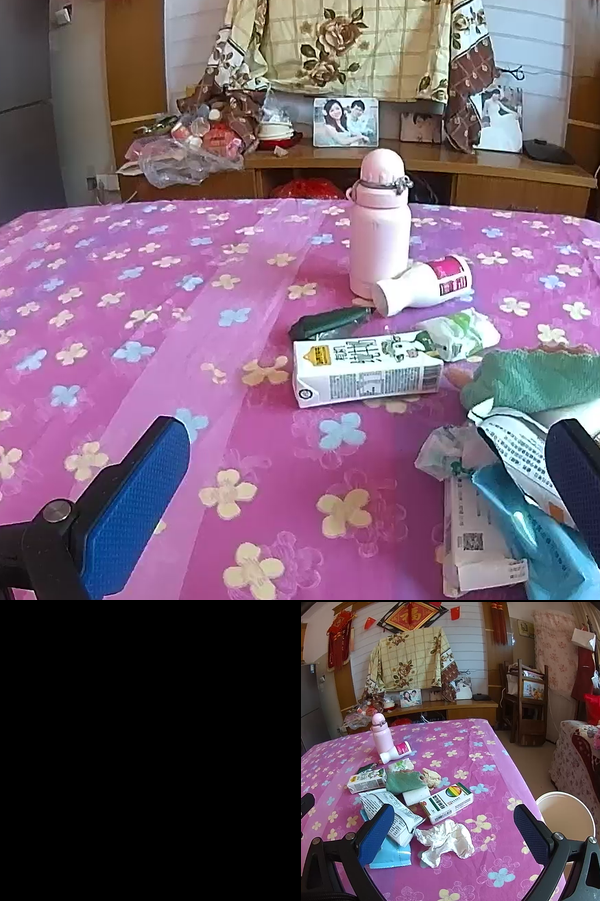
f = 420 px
(1) From the camera, how far is the dark green sachet at <330, 322>, in cm?
Solution: Roughly 40 cm.
(2) So how far away from us is the point at <234, 566> in this picture, in cm?
Solution: Close to 22 cm.
(3) The point at <433, 10> is how far from the camera, in cm?
Solution: 122 cm.
(4) How far is the dark green sachet at <330, 322> located from the point at <520, 530>, in cm?
Solution: roughly 26 cm
(5) The point at <439, 126> farther than the point at <520, 530> by, in cm?
Solution: By about 136 cm.
